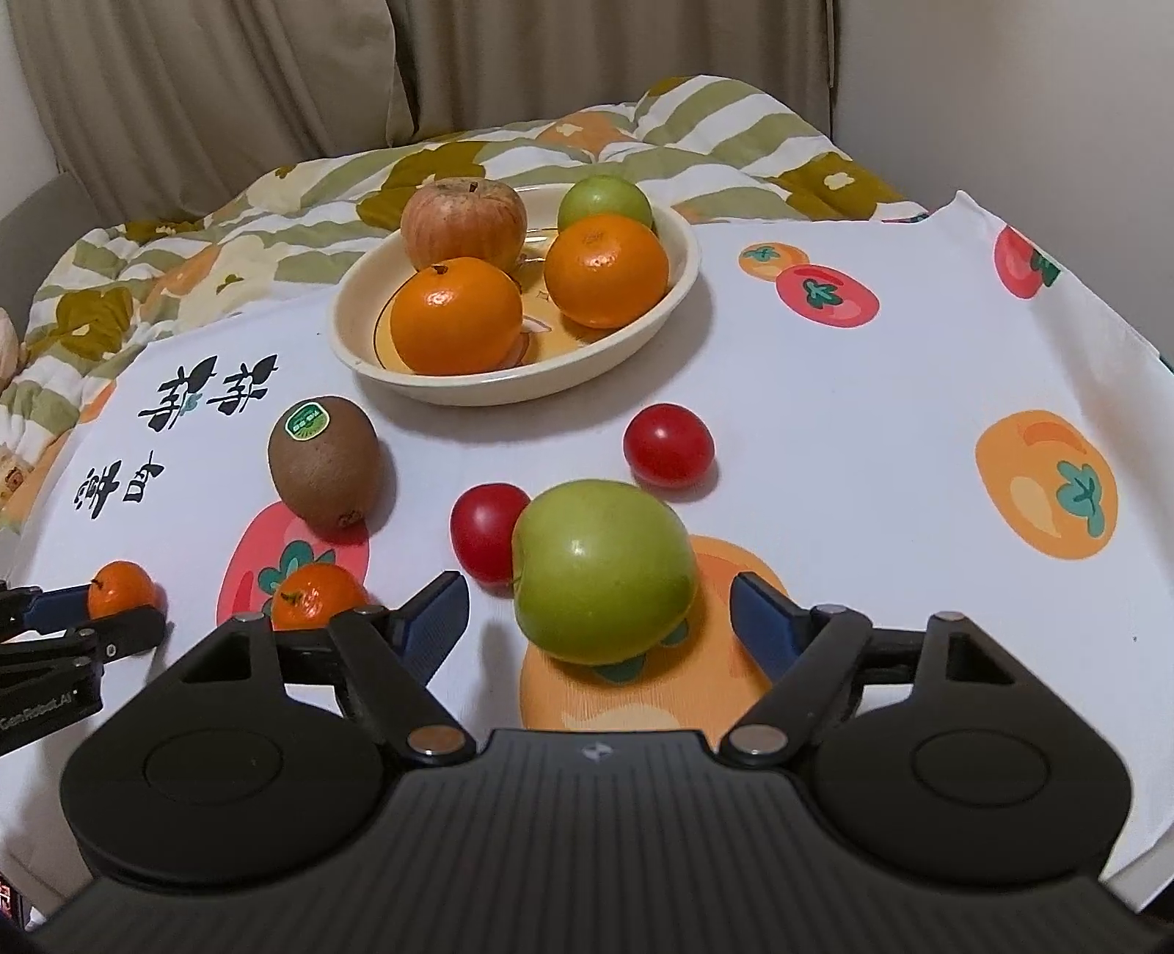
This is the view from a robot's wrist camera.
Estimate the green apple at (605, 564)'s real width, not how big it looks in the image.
4.4cm
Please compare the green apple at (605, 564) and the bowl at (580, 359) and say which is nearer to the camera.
The green apple
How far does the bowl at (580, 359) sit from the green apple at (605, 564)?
11.0cm
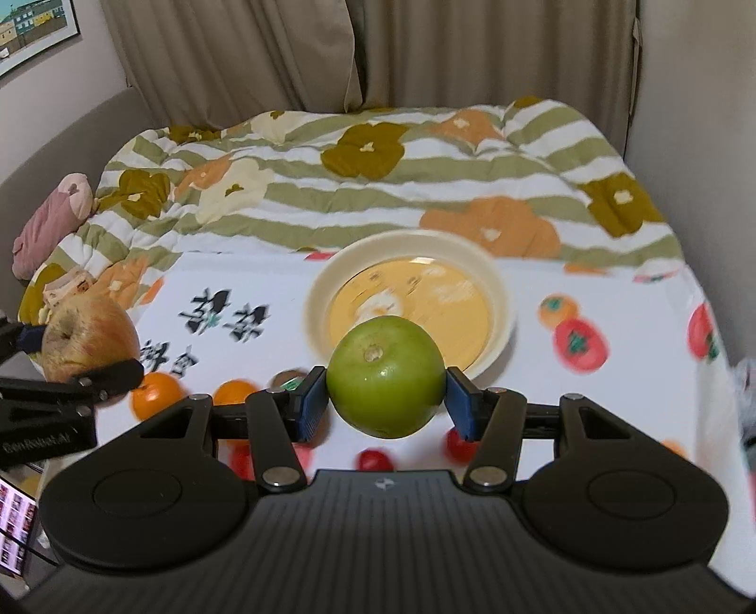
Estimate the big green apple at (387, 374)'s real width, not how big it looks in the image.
4.5cm
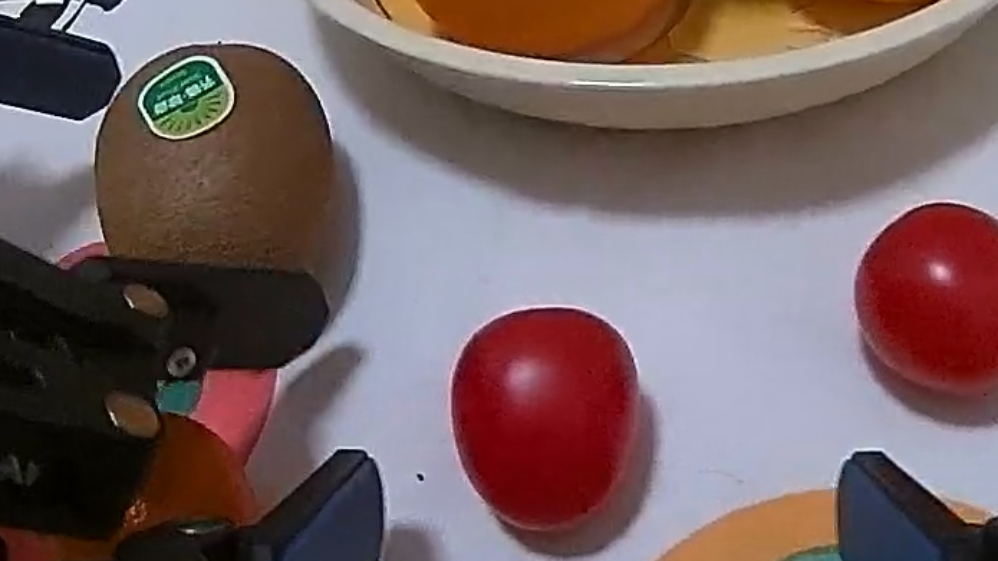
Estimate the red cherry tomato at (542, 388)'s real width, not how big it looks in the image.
2.9cm
